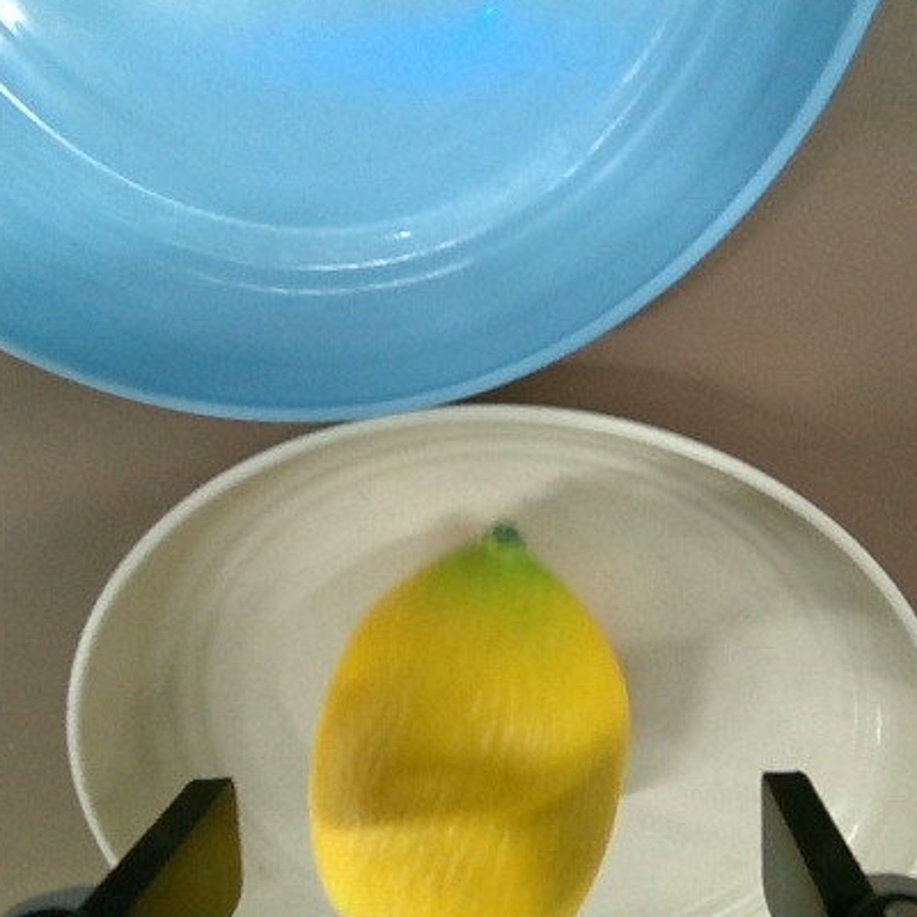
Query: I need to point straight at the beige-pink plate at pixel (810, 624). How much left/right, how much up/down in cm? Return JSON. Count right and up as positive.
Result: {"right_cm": 6.4, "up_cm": 2.2}
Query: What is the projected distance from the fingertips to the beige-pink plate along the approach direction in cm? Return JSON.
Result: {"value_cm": 2.7}
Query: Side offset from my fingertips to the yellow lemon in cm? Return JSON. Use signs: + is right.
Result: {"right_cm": -0.6}
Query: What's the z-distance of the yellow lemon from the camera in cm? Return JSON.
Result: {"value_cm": 16.2}
